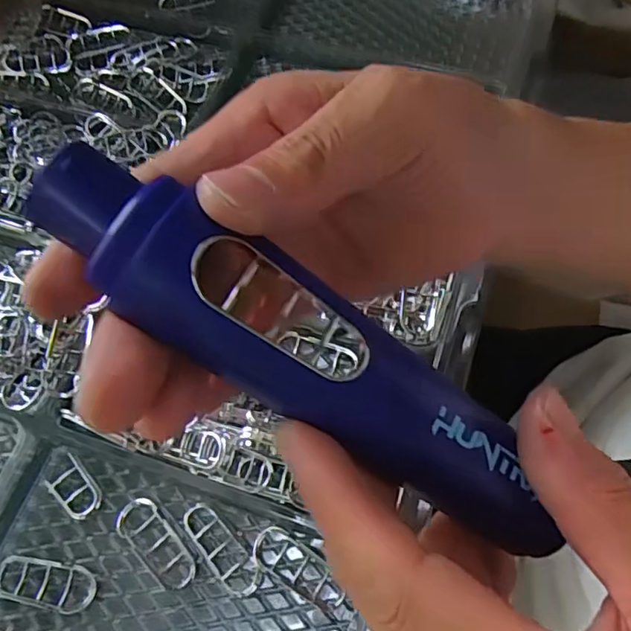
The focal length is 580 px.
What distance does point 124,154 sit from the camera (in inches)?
15.57

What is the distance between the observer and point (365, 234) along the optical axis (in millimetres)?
197

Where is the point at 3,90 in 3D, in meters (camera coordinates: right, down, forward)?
(-0.239, -0.172, 0.441)

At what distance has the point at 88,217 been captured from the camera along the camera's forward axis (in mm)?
141

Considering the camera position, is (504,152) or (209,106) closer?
(504,152)

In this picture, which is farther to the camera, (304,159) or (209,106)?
(209,106)

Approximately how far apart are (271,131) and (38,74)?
376 millimetres

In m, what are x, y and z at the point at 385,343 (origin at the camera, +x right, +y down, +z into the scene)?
(0.020, 0.008, 0.166)

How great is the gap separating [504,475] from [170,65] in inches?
15.82

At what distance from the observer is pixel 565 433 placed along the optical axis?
0.497ft

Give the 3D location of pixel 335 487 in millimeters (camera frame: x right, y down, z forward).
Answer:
(5, 41, 139)

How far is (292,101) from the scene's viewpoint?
17.0cm

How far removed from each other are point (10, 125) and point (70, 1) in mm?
125

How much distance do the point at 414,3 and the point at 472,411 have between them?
0.405 m

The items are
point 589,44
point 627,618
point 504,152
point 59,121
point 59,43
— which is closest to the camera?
point 627,618

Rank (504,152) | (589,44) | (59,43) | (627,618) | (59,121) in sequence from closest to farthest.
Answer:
(627,618) < (504,152) < (59,121) < (59,43) < (589,44)

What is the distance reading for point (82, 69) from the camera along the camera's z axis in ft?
1.483

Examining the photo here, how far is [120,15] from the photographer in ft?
1.531

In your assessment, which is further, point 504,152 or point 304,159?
point 504,152

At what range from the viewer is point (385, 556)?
130 millimetres

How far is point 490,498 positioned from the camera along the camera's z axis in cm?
16.3

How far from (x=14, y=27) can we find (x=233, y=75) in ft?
0.649

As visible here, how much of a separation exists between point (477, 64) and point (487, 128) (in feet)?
0.923
